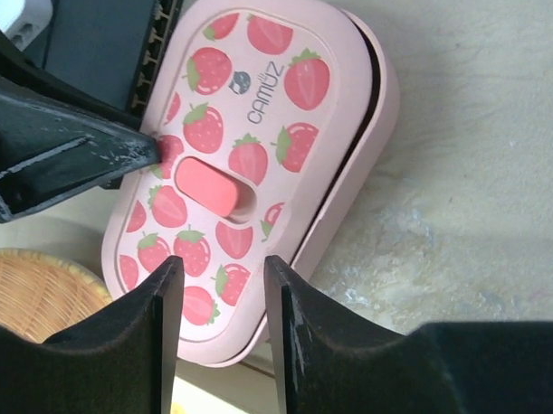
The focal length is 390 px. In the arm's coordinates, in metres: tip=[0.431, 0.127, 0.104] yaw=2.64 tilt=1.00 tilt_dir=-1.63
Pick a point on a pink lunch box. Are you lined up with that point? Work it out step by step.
Pink lunch box: pixel (271, 116)
Going straight down, the gripper lands at: (311, 258)
Offset right in the image ≈ 0.004 m
Offset up in the image ≈ 0.067 m
Image right, in the arm's axes = (cos(yaw), sin(yaw)) = (cos(2.64), sin(2.64)) = (-0.877, 0.481)
Image up, in the arm's axes = (-sin(yaw), cos(yaw)) = (-0.481, -0.877)
Move = offset right · image right + offset up · image up = 0.004 · (-0.877, 0.481) + 0.067 · (-0.481, -0.877) = (-0.036, -0.057) m
New position = tip + move = (0.431, 0.127) + (-0.036, -0.057) = (0.395, 0.070) m
Distance to move = √((-0.036)² + (-0.057)²) = 0.067 m
Lined up (within 0.02 m)? 0.067 ≥ 0.02, so no
